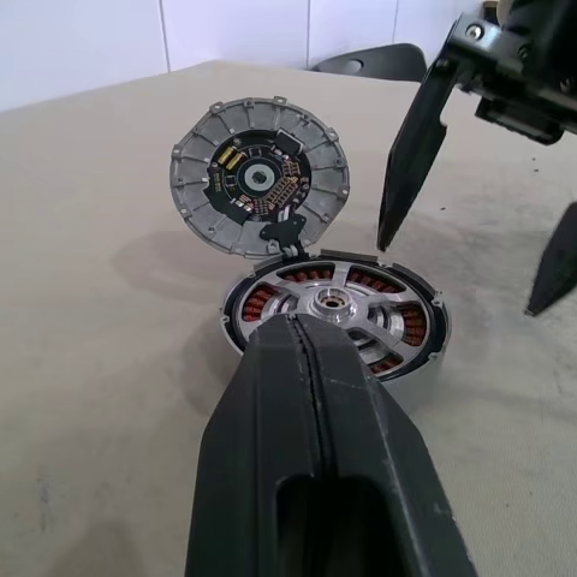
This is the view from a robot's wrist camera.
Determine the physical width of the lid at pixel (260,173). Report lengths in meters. A grasp on the lid at pixel (260,173) requires a jaw opening of about 0.077 meters.
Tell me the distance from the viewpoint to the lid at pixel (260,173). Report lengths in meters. Along the camera's viewing axis, the lid at pixel (260,173) is 0.223 meters out.
